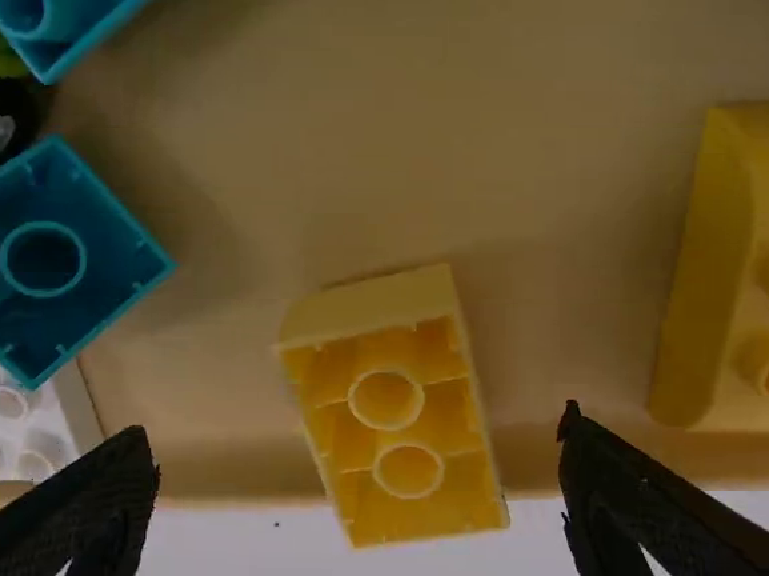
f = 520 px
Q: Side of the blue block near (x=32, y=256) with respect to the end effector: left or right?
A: left
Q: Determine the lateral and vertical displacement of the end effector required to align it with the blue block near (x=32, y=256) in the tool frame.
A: left: 5.7 cm, up: 3.4 cm
